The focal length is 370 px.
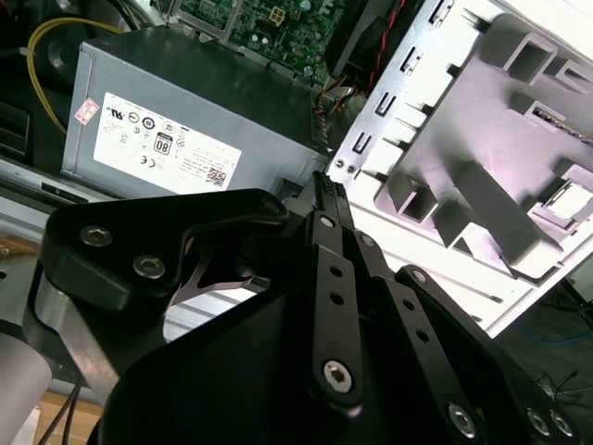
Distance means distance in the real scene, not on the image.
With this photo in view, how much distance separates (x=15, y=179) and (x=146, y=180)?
74mm

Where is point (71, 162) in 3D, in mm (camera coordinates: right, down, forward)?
(-131, -34, 213)

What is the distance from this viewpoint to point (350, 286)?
92 millimetres

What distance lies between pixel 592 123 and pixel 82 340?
17.15 inches

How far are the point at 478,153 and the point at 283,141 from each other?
24.8 cm

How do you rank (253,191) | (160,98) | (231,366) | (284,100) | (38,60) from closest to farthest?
1. (231,366)
2. (253,191)
3. (160,98)
4. (284,100)
5. (38,60)

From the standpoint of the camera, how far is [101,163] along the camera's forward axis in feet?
0.70

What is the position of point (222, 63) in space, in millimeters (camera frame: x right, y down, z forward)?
(-53, -115, 268)

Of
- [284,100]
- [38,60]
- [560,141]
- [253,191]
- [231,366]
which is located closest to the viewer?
[231,366]

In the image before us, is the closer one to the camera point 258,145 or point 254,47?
point 258,145

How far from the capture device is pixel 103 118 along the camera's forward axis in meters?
0.20

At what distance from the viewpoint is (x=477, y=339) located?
0.10m

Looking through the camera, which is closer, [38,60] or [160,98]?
[160,98]

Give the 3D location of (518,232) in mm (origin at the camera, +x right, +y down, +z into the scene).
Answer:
(165, 9, 269)

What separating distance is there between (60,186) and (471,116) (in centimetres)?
33.9

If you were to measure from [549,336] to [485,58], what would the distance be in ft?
6.19

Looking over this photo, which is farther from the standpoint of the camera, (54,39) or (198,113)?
(54,39)

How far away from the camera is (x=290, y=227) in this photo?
12.2 centimetres

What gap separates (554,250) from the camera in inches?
9.85

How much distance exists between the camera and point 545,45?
275mm

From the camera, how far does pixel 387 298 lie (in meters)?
0.10

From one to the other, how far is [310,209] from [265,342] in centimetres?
7.2

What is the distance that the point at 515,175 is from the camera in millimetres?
373
